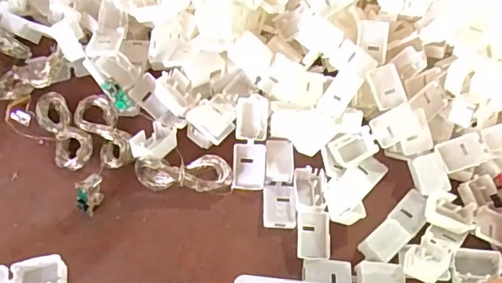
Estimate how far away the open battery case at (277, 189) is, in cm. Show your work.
Opposite edges: (279, 139), (279, 228)
Real span ~ 5.4 cm
Apparent span = 228 - 139 = 89 px
Focal length ~ 470 px
Depth = focal length * real span / apparent span = 470 * 5.4 / 89 = 28.5 cm
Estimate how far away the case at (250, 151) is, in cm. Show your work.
Opposite edges: (254, 94), (248, 190)
Real span ~ 6.0 cm
Apparent span = sqrt((254 - 248)**2 + (190 - 94)**2) = 96 px
Depth = focal length * real span / apparent span = 470 * 6.0 / 96 = 29.4 cm
